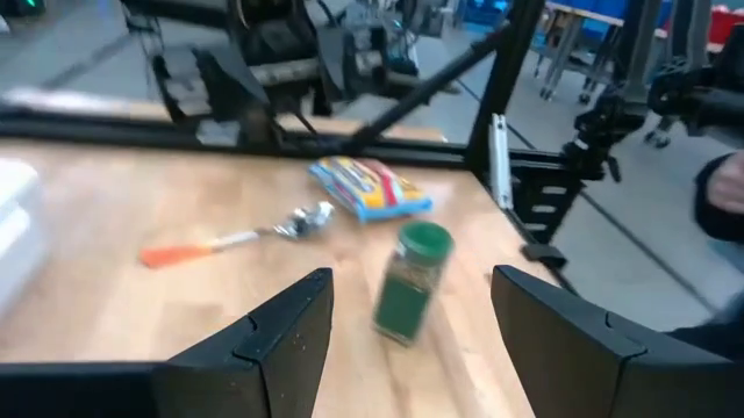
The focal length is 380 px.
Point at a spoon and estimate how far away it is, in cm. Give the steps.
Position in the image: (308, 220)
Edges: (145, 264), (331, 215)
Span in pixels = sqrt((331 - 145)^2 + (264 - 215)^2) = 192 px
Real span: about 19.5 cm
Distance = focal length * real span / span in pixels = 380 * 19.5 / 192 = 38.6 cm
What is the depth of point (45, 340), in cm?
28.4
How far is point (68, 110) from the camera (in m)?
0.55
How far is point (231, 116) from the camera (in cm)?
28.1
